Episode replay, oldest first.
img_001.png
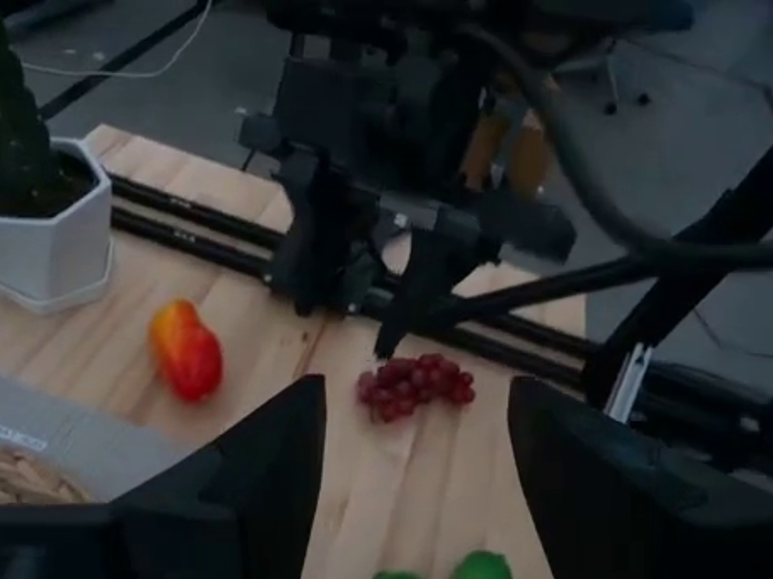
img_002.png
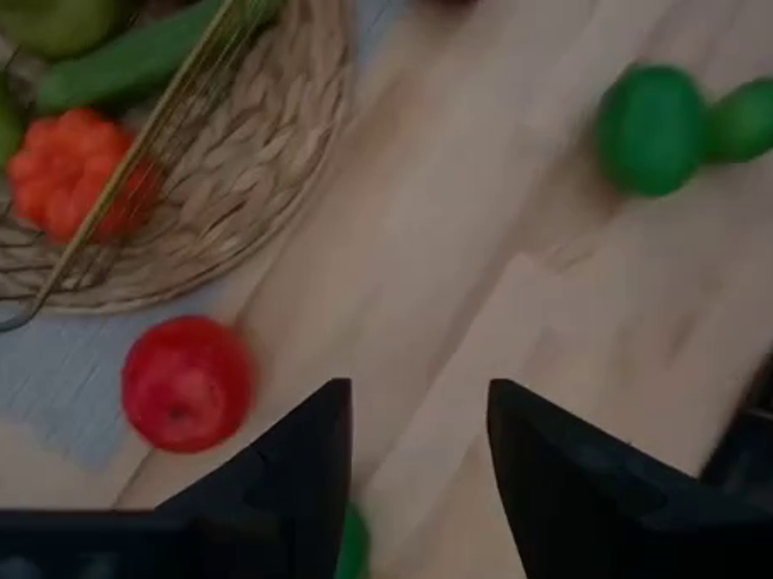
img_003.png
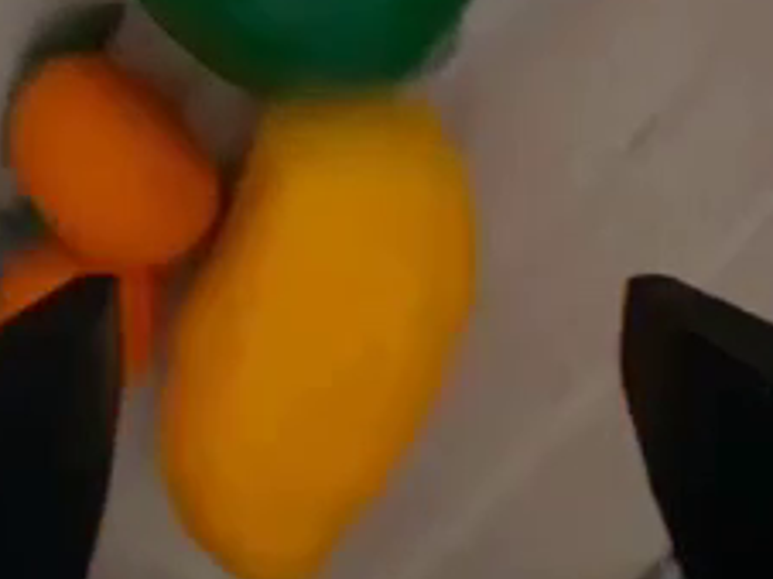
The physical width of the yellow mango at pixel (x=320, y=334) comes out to 2.3 in.
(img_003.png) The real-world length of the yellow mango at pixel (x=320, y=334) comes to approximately 4.5 in.
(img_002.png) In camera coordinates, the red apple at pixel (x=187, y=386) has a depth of 12.1 in.
